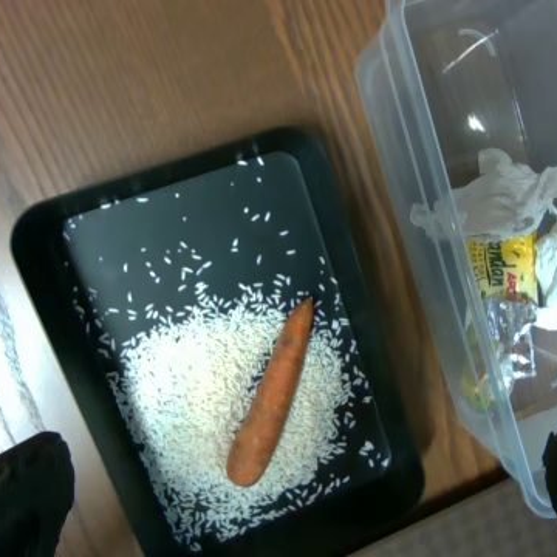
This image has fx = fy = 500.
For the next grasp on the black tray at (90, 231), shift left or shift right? Left!
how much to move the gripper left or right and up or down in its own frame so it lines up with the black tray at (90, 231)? The gripper should go 136 millimeters left and 40 millimeters down.
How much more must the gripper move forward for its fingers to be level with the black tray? It's 227 millimeters.
